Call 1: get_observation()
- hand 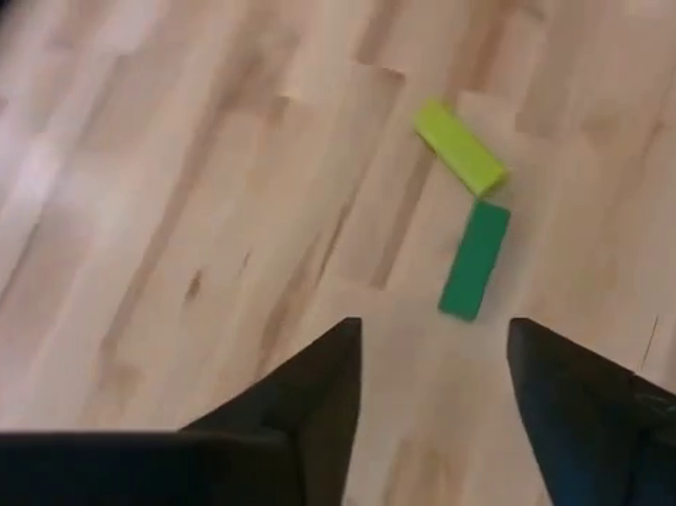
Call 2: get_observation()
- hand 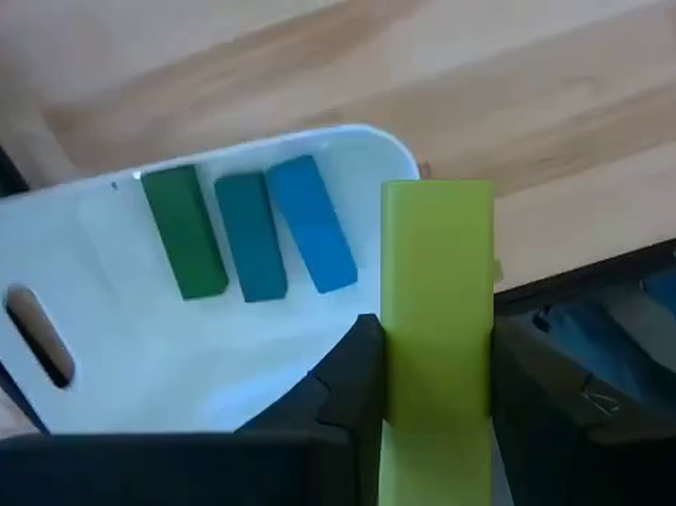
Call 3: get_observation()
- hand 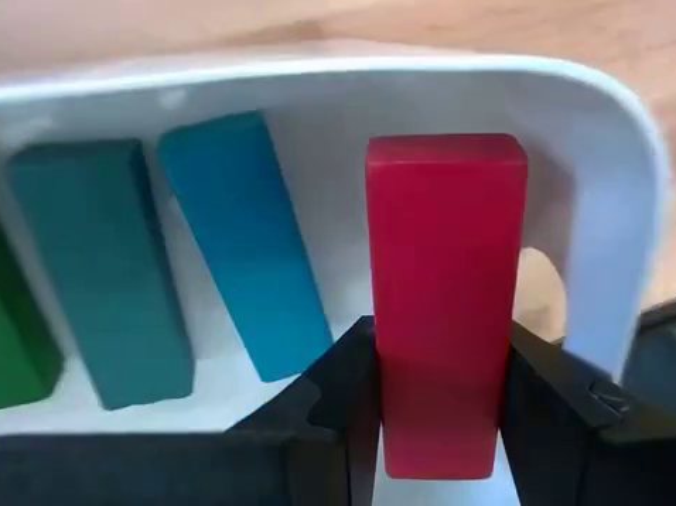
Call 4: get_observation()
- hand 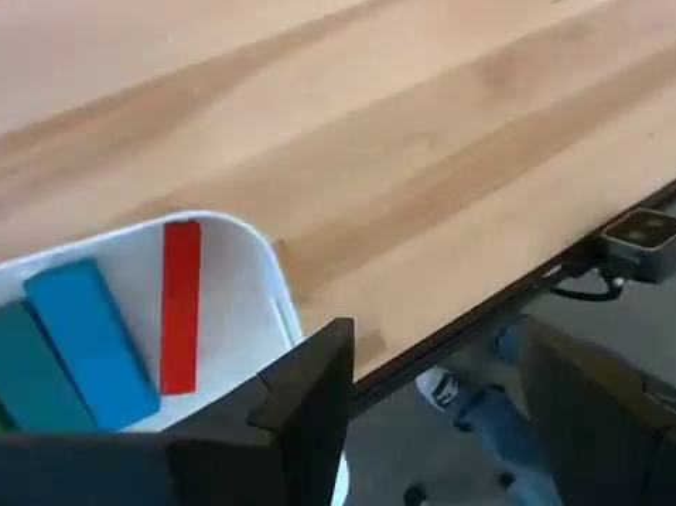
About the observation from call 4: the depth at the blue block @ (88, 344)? The camera is 19.7 cm from the blue block @ (88, 344).
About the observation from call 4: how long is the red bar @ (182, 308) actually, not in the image Around 8.7 cm, longest side.
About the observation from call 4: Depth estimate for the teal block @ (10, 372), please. The depth is 18.6 cm.
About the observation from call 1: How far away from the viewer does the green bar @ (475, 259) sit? Its depth is about 29.0 cm.
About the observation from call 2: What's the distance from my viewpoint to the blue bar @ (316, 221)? The depth is 25.0 cm.
